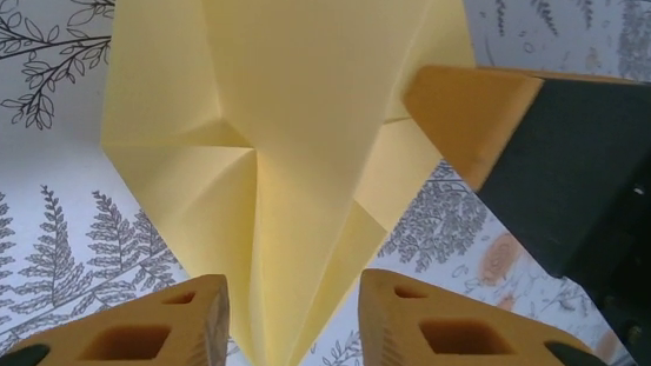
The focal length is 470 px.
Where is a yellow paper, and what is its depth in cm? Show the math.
Pixel: (244, 122)
Edge pixels: (108, 94), (407, 118)
Size in pixels = √((407 − 108)² + (118 − 94)²) = 300 px
True size ≈ 9.2 cm
Depth = focal length × true size ÷ size in pixels = 470 × 9.2 ÷ 300 = 14.4 cm
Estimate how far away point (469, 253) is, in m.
0.227
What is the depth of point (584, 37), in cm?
23.7
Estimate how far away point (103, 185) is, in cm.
12.7
